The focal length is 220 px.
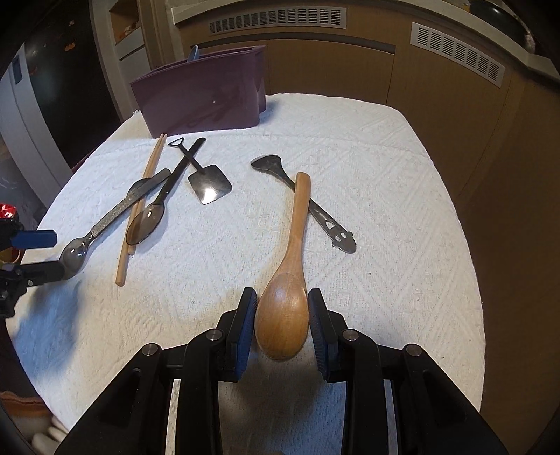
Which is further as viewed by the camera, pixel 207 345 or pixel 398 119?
pixel 398 119

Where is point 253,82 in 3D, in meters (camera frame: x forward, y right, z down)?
(0.206, -0.032, -0.183)

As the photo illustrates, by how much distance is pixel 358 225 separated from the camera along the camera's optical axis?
0.514 feet

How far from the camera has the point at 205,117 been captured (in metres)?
0.239

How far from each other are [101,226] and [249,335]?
0.641ft

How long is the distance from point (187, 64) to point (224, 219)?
198 millimetres

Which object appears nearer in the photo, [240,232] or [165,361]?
[165,361]

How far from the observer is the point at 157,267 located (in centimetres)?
14.2

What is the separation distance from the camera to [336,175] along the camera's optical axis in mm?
189

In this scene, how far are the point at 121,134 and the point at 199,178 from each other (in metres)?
0.318

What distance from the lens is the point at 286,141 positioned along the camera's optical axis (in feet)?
0.741

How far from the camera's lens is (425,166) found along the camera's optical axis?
199 millimetres

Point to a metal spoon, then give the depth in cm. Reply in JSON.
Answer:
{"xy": [315, 210], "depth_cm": 16.5}

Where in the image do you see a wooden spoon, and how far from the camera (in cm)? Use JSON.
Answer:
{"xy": [282, 315], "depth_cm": 10.7}

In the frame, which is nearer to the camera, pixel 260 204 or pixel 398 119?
pixel 260 204

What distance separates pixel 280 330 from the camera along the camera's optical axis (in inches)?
4.07

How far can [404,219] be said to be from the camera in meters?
0.158

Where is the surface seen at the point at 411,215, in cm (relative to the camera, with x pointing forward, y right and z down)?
(16.1, 11.3, -1.9)

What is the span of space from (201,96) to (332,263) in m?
0.244
